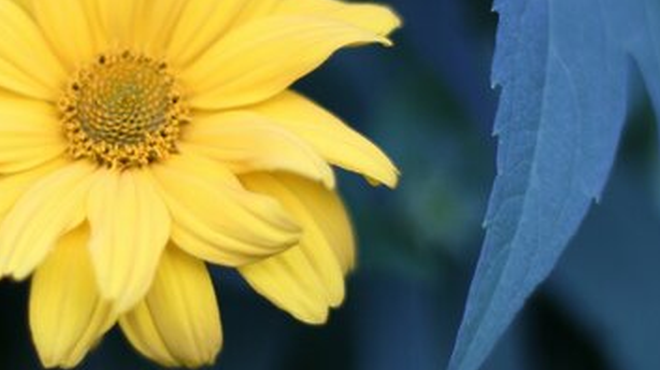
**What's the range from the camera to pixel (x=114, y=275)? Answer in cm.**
22.5 cm.

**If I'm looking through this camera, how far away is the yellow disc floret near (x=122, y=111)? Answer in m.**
0.253 m from the camera.

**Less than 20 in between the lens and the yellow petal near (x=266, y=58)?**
yes

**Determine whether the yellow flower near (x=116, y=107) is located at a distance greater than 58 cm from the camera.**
no

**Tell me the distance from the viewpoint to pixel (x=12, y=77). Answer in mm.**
Around 251 mm.

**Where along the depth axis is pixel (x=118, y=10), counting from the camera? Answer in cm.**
Estimated at 25.6 cm.

